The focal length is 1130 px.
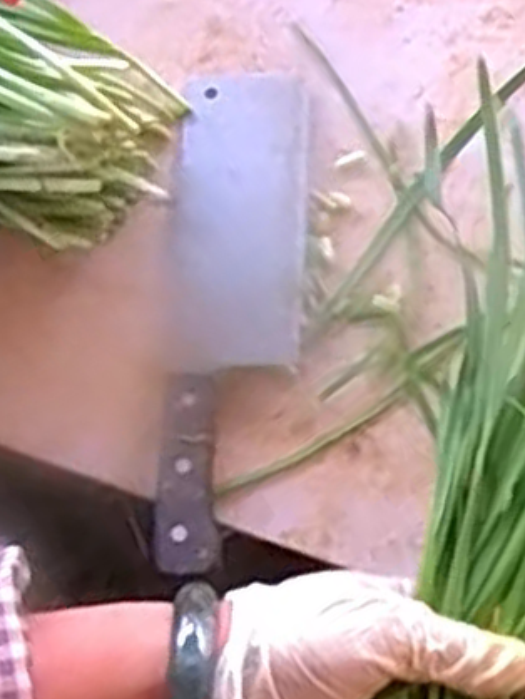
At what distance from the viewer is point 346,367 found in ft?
1.805

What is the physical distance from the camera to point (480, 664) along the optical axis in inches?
15.33

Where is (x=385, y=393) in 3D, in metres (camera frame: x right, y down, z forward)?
(0.059, 0.021, 0.545)

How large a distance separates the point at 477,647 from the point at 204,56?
35.9cm

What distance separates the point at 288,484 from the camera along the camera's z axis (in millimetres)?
538

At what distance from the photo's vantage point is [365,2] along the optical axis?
0.621 metres

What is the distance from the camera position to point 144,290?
57.7cm

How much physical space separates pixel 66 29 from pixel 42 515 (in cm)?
46.3

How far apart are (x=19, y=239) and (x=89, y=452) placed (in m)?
0.121

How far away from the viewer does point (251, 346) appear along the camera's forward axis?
0.551 metres

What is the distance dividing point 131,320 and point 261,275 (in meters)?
0.069

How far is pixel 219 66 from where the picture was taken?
2.008ft

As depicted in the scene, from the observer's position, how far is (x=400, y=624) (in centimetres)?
38.3

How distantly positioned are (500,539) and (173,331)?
0.209 metres

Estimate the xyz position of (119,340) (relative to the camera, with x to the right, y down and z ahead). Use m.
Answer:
(-0.071, -0.005, 0.570)

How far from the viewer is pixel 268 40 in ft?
2.027

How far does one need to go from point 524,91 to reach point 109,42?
0.224m

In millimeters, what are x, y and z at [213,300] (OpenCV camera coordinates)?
(-24, -25, 566)
